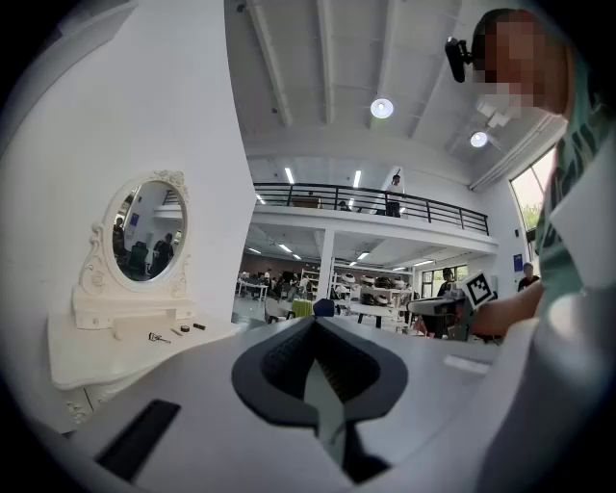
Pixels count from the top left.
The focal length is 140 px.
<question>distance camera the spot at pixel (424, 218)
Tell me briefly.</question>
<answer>Close to 332 centimetres.</answer>
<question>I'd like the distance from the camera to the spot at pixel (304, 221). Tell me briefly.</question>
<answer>It's roughly 353 centimetres from the lens.</answer>
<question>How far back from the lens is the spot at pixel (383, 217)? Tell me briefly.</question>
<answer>The camera is 322 centimetres from the spot at pixel (383, 217).</answer>
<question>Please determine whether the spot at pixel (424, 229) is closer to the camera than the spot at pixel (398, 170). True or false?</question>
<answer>true</answer>
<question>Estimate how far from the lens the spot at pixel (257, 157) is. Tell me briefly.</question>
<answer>Its depth is about 467 centimetres.</answer>
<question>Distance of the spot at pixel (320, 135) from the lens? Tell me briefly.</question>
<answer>429 centimetres, roughly.</answer>
